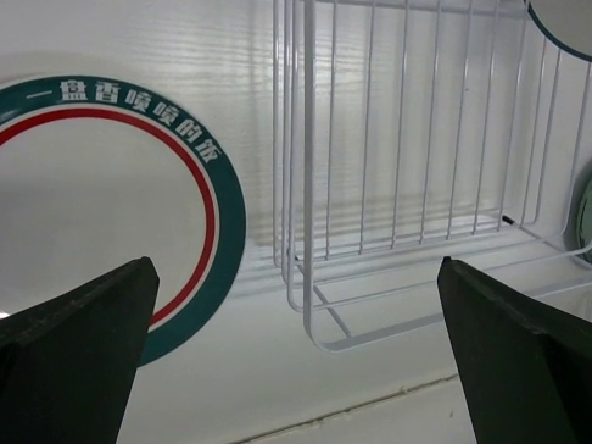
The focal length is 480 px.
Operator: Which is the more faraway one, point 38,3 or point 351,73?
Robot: point 351,73
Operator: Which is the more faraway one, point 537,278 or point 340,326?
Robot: point 537,278
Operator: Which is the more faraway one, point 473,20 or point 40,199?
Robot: point 473,20
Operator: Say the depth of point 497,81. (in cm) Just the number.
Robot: 42.5
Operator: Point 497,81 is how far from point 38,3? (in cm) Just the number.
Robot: 36.5
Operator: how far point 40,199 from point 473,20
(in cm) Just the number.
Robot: 36.2
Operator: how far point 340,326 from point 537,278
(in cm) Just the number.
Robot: 24.8
